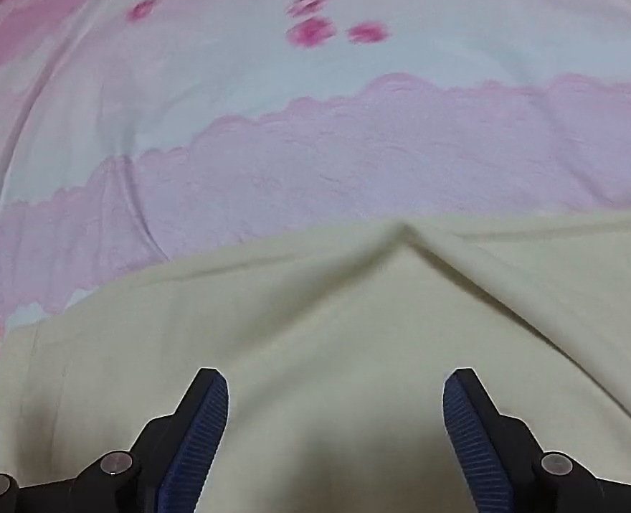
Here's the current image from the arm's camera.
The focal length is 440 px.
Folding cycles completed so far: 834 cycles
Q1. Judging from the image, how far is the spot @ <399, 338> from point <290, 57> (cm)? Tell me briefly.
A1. The distance is about 25.0 centimeters.

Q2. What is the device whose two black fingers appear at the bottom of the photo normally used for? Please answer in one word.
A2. Grasping

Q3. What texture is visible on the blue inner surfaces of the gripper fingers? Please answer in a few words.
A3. Fine parallel ridges

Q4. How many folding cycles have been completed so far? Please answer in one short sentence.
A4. A total of 834 cycles have been completed so far.

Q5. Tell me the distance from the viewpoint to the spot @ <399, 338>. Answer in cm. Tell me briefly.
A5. The spot @ <399, 338> sits about 25.9 centimeters away.

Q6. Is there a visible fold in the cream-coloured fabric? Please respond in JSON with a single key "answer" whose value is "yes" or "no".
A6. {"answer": "yes"}

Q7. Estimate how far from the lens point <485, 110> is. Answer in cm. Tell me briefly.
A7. Point <485, 110> sits about 29.8 centimeters away.

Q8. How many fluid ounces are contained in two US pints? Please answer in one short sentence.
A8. Two US pints contain 32 US fluid ounces.

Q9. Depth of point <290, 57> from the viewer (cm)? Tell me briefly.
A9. 35.1 centimeters, roughly.

